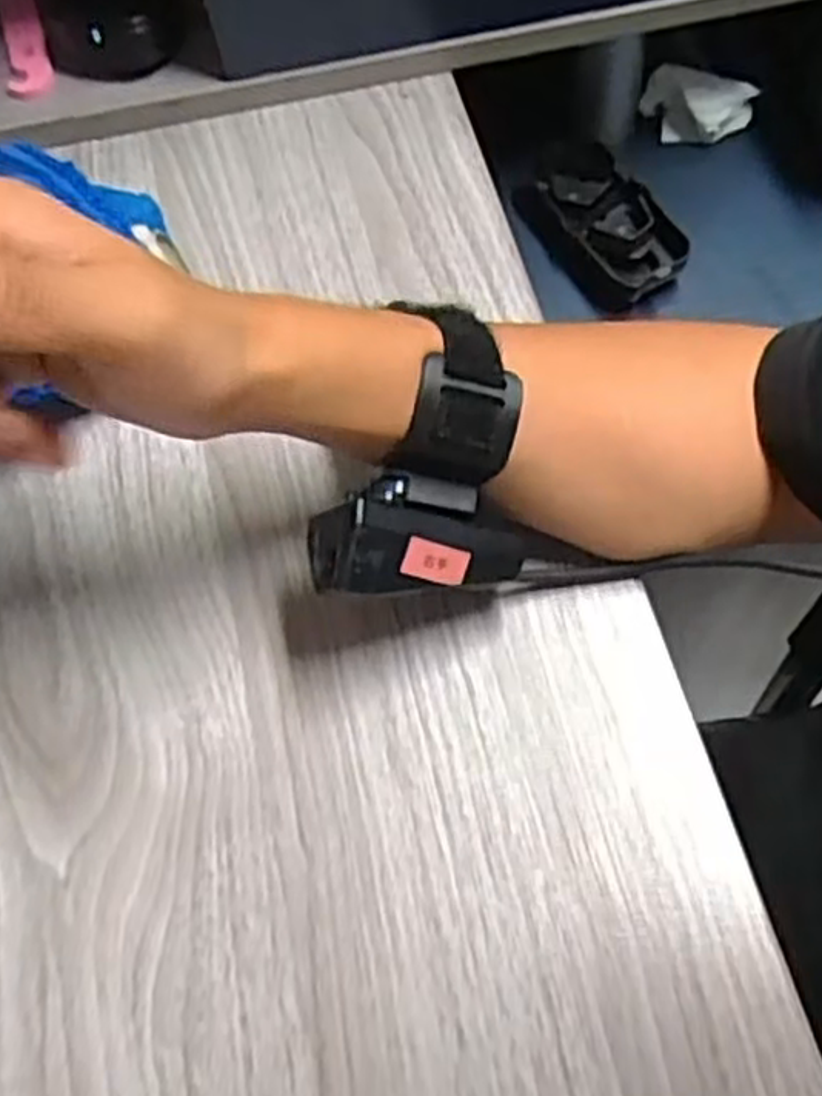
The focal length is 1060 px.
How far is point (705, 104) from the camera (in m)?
0.633
